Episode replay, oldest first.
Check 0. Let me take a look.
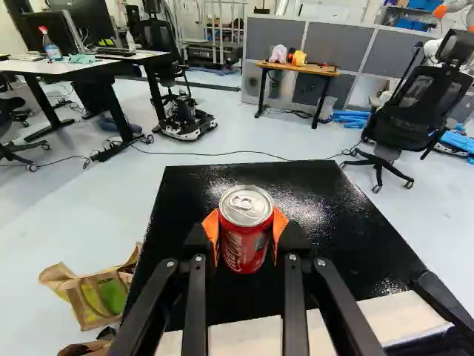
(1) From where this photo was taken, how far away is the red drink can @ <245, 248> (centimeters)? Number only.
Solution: 19.1
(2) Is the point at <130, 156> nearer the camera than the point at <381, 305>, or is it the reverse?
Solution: point at <381, 305>
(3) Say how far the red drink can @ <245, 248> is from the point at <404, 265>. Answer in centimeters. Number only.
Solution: 29.1
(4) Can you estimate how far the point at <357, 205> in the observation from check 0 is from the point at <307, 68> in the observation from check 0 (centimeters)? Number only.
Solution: 246.7
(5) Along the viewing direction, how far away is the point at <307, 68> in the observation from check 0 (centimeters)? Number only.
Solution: 223.8
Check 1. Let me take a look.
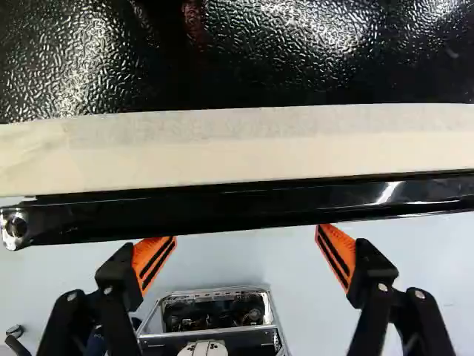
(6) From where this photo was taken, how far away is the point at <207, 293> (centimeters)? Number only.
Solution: 86.9
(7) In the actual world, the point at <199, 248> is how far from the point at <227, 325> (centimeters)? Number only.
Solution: 36.3
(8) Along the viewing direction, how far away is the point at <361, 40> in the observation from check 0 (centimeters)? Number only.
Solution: 225.2
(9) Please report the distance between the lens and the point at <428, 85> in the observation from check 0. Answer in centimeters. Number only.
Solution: 115.8
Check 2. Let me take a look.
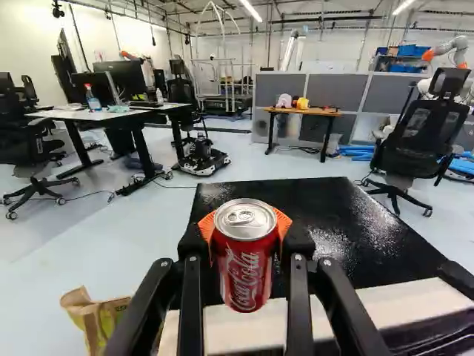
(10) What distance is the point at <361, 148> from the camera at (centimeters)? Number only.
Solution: 284.9
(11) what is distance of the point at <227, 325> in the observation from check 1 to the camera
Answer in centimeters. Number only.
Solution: 79.0
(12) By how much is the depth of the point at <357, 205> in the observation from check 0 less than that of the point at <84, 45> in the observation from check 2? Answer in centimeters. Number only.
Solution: 463.9
